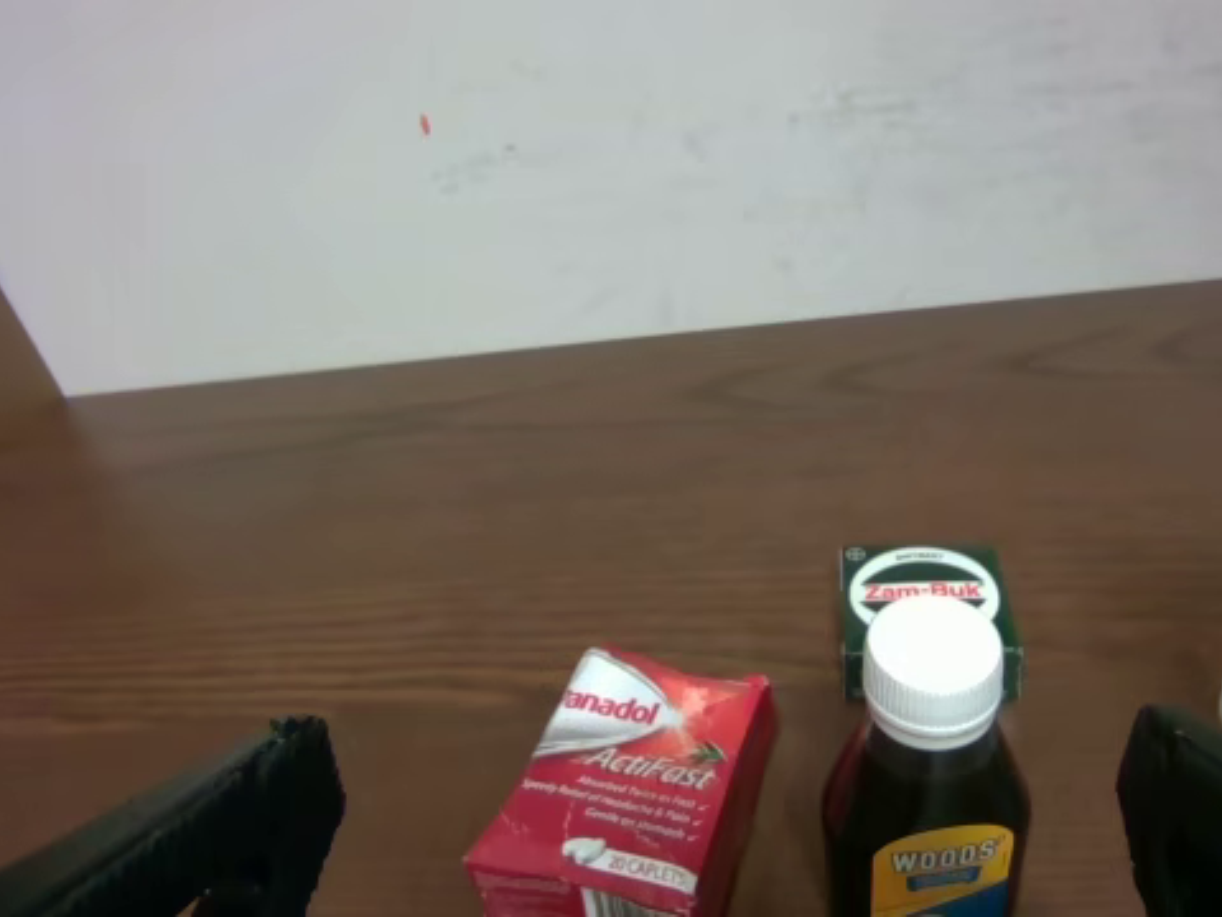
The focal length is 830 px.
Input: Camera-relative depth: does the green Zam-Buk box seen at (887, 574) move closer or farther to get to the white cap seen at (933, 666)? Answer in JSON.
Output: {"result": "closer"}
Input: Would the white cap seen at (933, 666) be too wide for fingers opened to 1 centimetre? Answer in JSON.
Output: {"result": true}
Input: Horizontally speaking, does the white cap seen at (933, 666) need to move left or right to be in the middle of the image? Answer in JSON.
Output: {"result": "left"}
